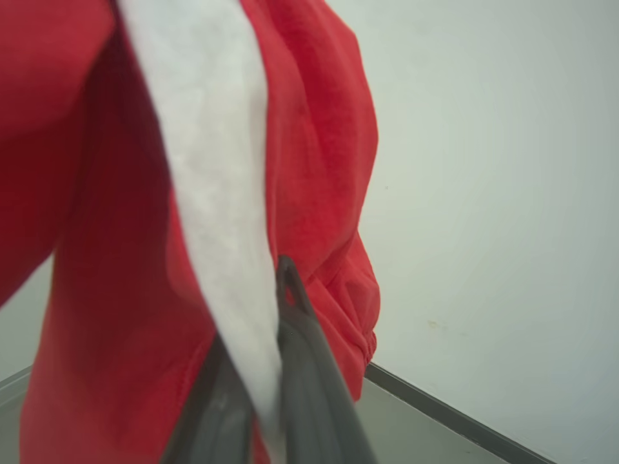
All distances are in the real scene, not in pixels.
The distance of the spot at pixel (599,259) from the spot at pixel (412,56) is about 323 millimetres.
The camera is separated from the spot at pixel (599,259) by 366 millimetres.
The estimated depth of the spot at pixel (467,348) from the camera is 512 millimetres.
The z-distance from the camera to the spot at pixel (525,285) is 426 millimetres.
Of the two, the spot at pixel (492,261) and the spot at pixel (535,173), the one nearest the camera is the spot at pixel (535,173).
